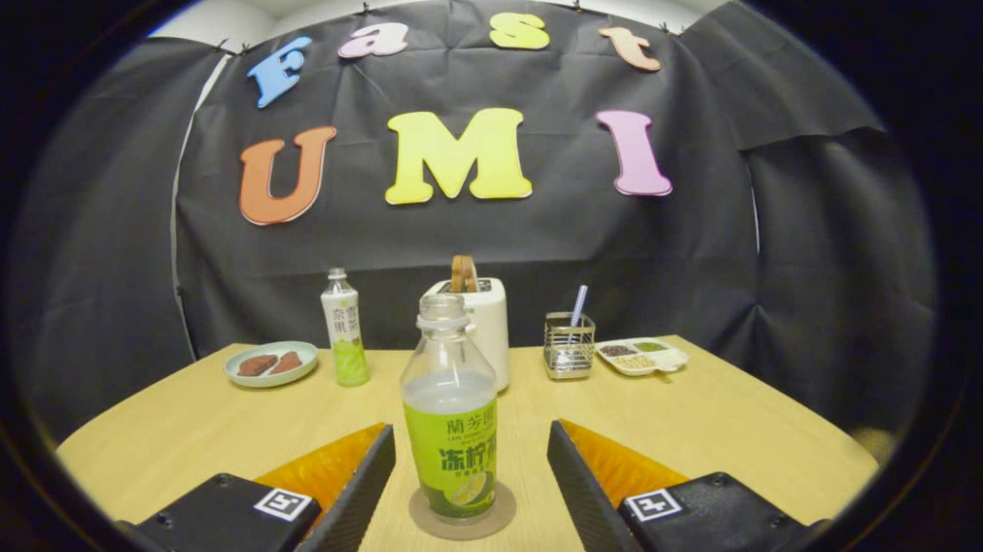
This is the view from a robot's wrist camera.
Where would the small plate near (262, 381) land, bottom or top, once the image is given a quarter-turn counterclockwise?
bottom

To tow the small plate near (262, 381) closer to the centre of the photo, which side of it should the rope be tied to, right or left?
right

